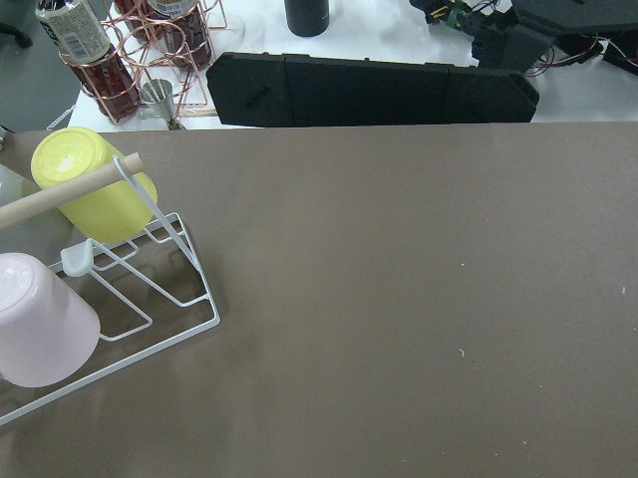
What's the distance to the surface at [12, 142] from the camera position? roughly 55.4 cm
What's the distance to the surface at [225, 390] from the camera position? roughly 41.2 cm
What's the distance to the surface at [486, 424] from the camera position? roughly 38.4 cm
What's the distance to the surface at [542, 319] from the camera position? roughly 42.2 cm
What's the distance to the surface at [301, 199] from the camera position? roughly 49.7 cm
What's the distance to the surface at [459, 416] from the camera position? roughly 38.9 cm
